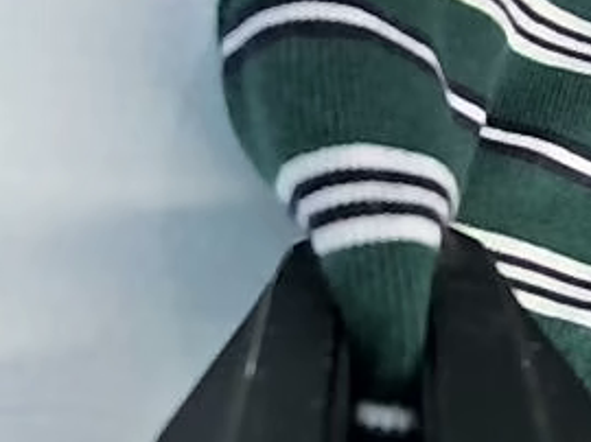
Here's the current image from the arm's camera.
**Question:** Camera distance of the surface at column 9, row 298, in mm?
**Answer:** About 105mm

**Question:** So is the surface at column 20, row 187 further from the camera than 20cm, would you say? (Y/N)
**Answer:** N

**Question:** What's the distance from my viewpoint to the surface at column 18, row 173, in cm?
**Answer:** About 10.5cm

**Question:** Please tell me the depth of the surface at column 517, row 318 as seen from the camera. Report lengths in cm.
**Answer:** About 6.7cm

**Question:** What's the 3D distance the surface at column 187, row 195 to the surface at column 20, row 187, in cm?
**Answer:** About 2.3cm

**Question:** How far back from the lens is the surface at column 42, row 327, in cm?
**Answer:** About 10.6cm

